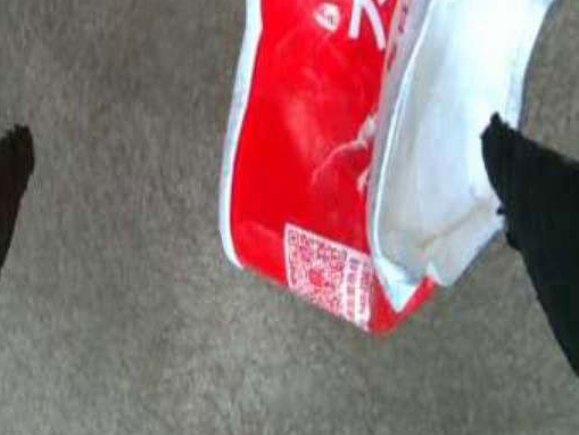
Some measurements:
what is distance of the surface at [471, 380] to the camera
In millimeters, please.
The camera is separated from the surface at [471, 380] by 232 mm.
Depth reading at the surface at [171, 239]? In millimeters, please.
From the viewpoint of this photo, the surface at [171, 239] is 270 mm away.
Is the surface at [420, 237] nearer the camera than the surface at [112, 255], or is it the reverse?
The surface at [420, 237] and the surface at [112, 255] differ in depth, and the closer of them is the surface at [420, 237].
